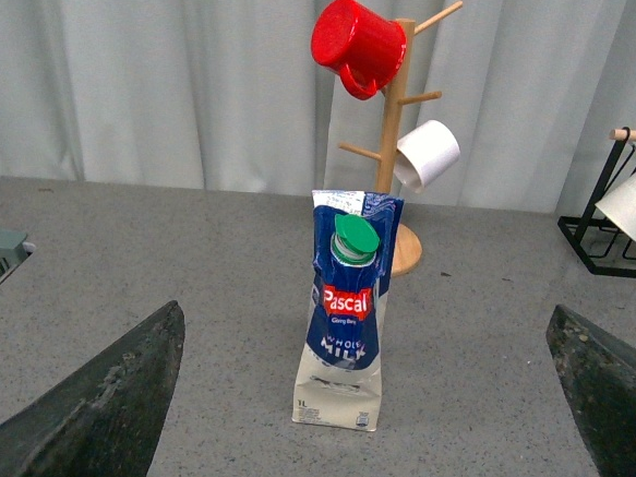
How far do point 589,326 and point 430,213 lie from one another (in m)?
0.621

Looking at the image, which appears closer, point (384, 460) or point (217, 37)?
point (384, 460)

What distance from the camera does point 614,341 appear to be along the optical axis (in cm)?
8.4

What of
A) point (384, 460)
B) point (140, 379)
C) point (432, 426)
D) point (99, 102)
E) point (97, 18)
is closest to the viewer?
point (140, 379)

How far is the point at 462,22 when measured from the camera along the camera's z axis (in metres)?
0.550

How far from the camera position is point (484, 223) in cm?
67.9

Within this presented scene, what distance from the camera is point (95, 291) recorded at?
0.504 meters

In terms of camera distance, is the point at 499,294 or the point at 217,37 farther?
the point at 217,37

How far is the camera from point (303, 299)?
509 millimetres

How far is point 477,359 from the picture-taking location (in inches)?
17.61

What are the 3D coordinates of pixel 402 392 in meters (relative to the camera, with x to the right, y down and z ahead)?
(0.079, 0.145, 0.409)

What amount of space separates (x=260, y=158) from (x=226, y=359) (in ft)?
1.166

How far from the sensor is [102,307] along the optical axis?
48.4 centimetres

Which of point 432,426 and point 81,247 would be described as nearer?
point 432,426

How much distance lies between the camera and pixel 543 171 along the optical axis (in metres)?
0.674

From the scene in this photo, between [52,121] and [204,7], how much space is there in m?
0.313

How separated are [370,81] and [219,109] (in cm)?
30.3

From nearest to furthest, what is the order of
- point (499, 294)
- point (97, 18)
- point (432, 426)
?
point (432, 426)
point (499, 294)
point (97, 18)

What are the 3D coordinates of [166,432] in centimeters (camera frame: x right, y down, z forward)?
(-12.7, 16.2, 36.3)

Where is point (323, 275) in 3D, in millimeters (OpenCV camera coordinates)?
(4, 24, 280)

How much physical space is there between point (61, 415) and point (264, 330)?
0.408 m

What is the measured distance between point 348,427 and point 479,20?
508 mm

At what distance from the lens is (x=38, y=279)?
0.516m
